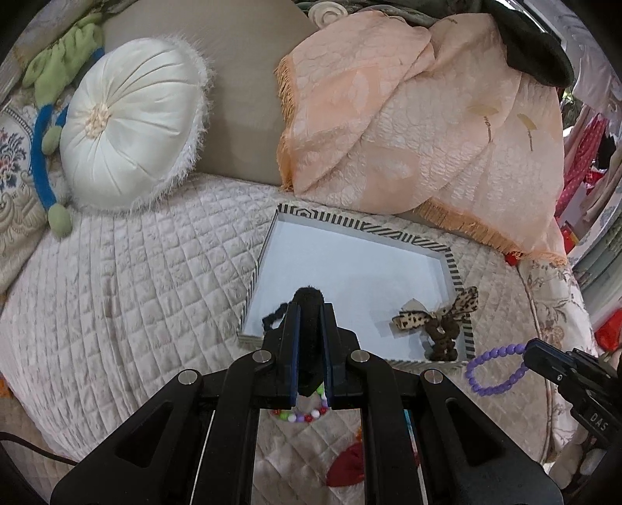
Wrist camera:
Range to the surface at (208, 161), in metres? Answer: 0.493 metres.
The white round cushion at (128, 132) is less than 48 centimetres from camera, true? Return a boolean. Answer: True
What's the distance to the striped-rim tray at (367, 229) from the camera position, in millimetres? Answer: 406 millimetres.
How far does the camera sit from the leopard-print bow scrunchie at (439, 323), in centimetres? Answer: 30.6 centimetres.
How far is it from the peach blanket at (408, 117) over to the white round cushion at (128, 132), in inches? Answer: 19.8 inches.
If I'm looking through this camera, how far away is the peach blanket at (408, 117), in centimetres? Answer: 36.4 centimetres.
